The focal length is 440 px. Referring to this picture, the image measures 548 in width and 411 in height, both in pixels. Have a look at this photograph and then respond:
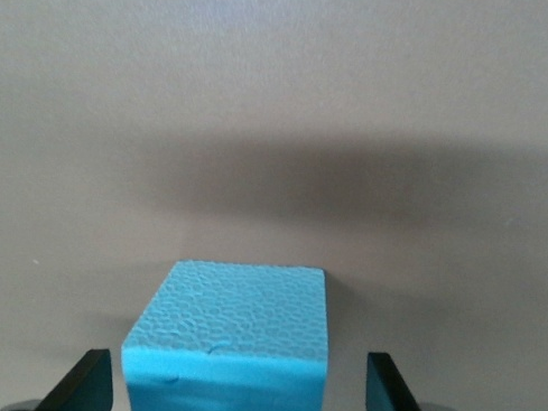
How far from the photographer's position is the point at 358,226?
170mm

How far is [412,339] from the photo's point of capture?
0.598ft

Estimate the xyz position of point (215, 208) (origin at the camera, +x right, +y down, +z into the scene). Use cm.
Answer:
(-2.3, 0.1, 17.3)

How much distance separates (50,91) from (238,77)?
72 millimetres

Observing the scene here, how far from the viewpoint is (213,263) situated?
0.586 feet

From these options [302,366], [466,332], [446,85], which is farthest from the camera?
[466,332]

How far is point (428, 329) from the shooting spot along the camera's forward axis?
7.09 inches

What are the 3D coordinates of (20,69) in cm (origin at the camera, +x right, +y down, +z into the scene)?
(-9.6, -5.1, 16.2)

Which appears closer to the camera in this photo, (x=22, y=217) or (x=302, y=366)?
(x=302, y=366)

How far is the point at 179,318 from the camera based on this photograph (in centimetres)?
14.1

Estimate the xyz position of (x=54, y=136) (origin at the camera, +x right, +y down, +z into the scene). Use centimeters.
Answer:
(-8.6, -2.7, 16.9)

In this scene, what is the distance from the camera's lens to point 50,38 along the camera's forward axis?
0.16 metres

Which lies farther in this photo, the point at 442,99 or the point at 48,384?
the point at 48,384

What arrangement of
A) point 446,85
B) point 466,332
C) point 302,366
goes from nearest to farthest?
point 302,366
point 446,85
point 466,332

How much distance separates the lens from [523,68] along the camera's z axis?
15.0 centimetres

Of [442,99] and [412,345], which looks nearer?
[442,99]

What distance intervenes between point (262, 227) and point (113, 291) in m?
0.07

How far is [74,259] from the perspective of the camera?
0.602 feet

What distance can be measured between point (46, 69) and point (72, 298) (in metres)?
0.10

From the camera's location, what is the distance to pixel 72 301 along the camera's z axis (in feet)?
0.62

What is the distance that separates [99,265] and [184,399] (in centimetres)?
7.9

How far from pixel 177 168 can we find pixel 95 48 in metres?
0.05

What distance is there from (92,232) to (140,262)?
0.02m
